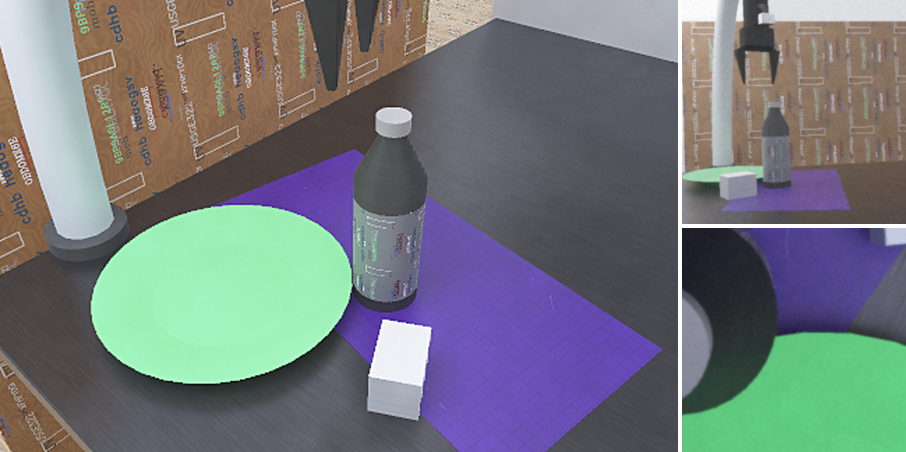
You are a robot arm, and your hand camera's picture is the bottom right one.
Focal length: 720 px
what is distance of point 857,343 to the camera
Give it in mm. 360 millimetres
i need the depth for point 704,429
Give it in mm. 373 millimetres
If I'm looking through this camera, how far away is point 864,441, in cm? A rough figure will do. 39 centimetres
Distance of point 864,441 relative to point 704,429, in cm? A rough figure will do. 8 centimetres
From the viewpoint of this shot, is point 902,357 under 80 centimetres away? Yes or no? Yes
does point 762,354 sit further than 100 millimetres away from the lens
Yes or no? Yes
